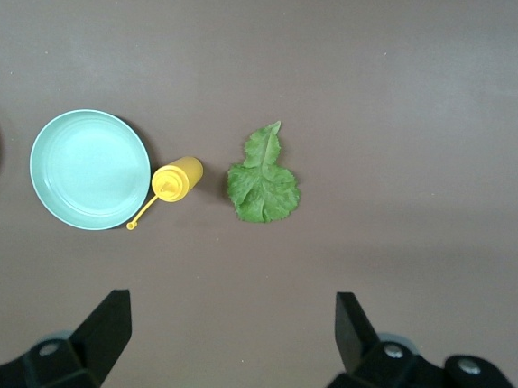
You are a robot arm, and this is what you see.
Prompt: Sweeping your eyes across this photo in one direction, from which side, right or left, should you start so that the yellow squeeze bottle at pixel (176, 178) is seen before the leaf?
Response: left

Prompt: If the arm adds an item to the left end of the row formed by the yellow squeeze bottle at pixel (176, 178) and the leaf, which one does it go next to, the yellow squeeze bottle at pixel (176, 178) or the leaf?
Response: the yellow squeeze bottle

